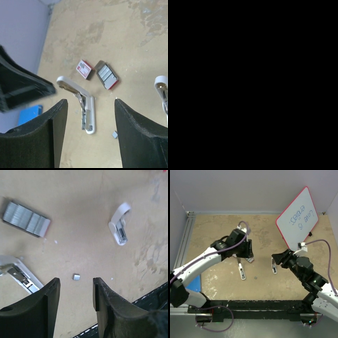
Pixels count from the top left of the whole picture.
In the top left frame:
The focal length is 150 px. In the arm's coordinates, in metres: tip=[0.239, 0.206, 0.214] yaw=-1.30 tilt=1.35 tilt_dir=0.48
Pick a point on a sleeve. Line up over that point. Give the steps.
Sleeve: at (84, 69)
Going straight down, the gripper lands at: (165, 122)
Gap right in the picture ~ -0.206 m
Gap up in the picture ~ 0.180 m
Picture right, in the arm's axes = (cos(yaw), sin(yaw)) = (cos(-1.30), sin(-1.30)) = (0.267, -0.964)
Picture up, in the arm's axes = (-sin(yaw), cos(yaw)) = (0.964, 0.267)
Move = gap right * picture right + gap up * picture up = -0.206 * (0.267, -0.964) + 0.180 * (0.964, 0.267) = (0.119, 0.247) m
Target = tip + move = (0.239, 0.206) + (0.119, 0.247) = (0.358, 0.453) m
Distance to move = sqrt(0.119**2 + 0.247**2) = 0.274 m
Lined up before moving (within 0.02 m)? 0.274 >= 0.02, so no
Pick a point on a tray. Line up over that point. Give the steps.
Tray: at (107, 76)
Going straight down, the gripper lands at: (165, 122)
Gap right in the picture ~ -0.126 m
Gap up in the picture ~ 0.133 m
Picture right, in the arm's axes = (cos(yaw), sin(yaw)) = (cos(-1.30), sin(-1.30)) = (0.267, -0.964)
Picture up, in the arm's axes = (-sin(yaw), cos(yaw)) = (0.964, 0.267)
Move = gap right * picture right + gap up * picture up = -0.126 * (0.267, -0.964) + 0.133 * (0.964, 0.267) = (0.095, 0.157) m
Target = tip + move = (0.239, 0.206) + (0.095, 0.157) = (0.334, 0.363) m
Distance to move = sqrt(0.095**2 + 0.157**2) = 0.184 m
Lined up before moving (within 0.02 m)? 0.184 >= 0.02, so no
